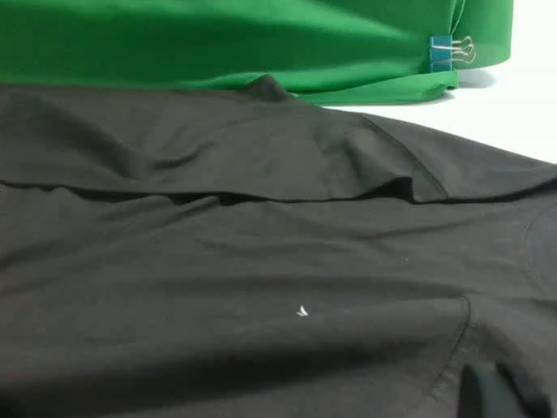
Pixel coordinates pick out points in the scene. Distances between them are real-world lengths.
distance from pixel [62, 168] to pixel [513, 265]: 30 cm
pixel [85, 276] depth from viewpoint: 40 cm
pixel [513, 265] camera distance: 42 cm
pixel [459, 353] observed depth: 35 cm
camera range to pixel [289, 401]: 33 cm
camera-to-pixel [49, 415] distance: 31 cm
